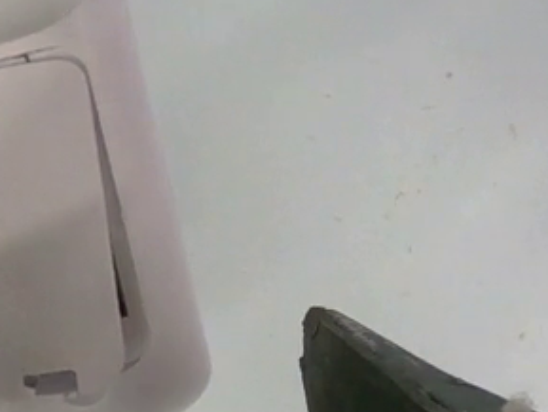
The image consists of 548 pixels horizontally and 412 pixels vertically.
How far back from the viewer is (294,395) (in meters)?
0.335

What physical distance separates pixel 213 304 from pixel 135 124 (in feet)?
0.627

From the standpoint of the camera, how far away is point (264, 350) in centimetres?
33.6

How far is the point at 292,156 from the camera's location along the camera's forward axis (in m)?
0.353

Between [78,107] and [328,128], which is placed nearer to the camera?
[78,107]

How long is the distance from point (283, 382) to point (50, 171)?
0.690 ft

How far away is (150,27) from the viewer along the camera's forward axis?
351 millimetres

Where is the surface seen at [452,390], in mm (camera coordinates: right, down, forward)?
(22, 23, 109)

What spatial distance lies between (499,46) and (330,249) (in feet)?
0.383

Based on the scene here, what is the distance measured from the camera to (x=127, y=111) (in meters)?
0.151

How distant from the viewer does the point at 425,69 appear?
1.224 ft

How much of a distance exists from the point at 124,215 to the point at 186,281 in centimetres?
2.0

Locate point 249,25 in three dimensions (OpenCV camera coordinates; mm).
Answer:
(-12, -77, 360)

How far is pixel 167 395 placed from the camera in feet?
0.504

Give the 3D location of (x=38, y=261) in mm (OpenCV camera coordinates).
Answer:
(-42, 10, 143)

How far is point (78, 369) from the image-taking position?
143mm

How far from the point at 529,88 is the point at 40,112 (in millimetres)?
281

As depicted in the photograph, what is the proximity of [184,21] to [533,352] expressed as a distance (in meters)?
0.198

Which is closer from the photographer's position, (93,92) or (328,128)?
(93,92)

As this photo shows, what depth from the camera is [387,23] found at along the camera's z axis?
373mm
